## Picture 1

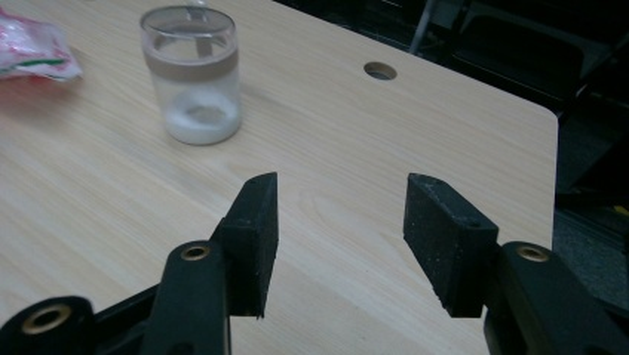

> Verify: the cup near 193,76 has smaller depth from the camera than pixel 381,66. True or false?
True.
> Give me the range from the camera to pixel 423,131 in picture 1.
38.8 cm.
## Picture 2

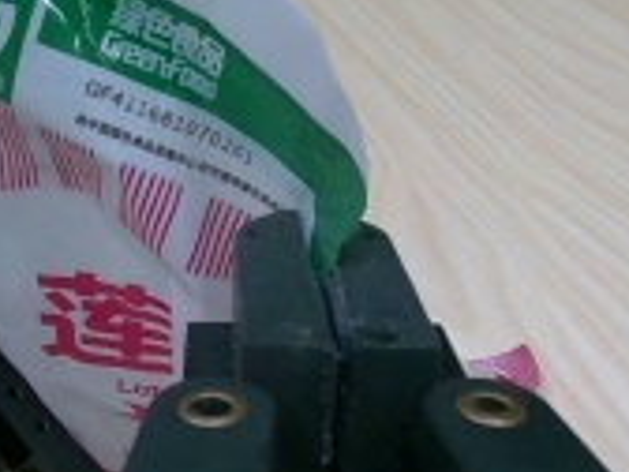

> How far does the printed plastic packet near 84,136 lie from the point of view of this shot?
10.3 cm.
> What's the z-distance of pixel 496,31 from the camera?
39.2 cm.
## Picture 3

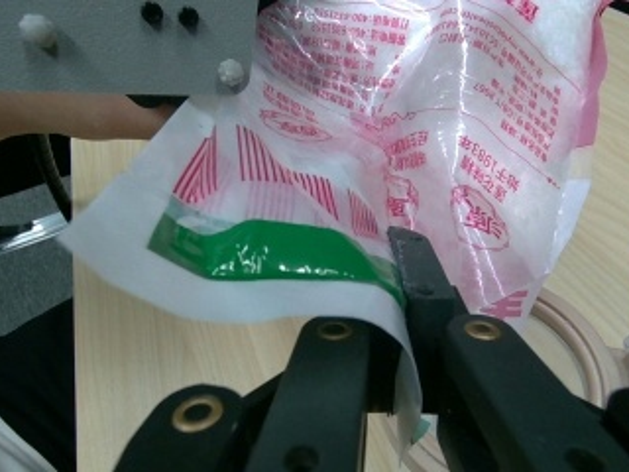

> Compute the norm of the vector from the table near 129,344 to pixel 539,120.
26.4 cm.
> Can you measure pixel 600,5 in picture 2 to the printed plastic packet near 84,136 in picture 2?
35.6 cm.
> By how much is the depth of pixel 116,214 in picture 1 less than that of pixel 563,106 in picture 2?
9.0 cm.
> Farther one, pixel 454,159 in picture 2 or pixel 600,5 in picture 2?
Pixel 600,5 in picture 2.
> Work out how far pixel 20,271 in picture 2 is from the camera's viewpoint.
12.6 cm.
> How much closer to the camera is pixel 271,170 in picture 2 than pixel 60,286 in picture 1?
11.7 cm.
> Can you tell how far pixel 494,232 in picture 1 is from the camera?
7.0 cm.
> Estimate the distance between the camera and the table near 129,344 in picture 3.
28.1 cm.
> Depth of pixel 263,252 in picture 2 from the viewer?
9.4 cm.
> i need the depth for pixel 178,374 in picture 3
26.2 cm.
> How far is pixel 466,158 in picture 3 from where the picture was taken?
13.3 cm.
